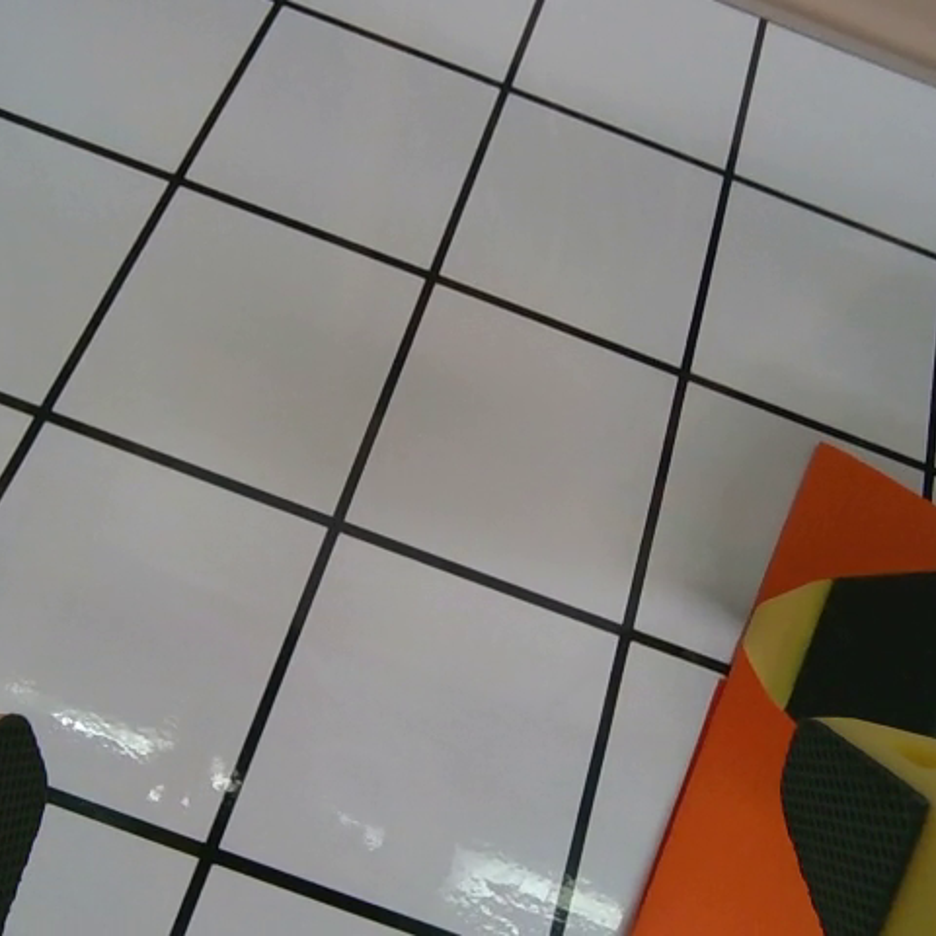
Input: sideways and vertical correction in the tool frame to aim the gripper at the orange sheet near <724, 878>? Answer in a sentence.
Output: In the gripper's own frame, pointing the fingers straight at the orange sheet near <724, 878> calls for a shift of 94 millimeters to the right and 136 millimeters down.
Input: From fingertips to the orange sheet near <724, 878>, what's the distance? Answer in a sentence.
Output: Measured from the fingertips, the orange sheet near <724, 878> is 184 millimeters away.
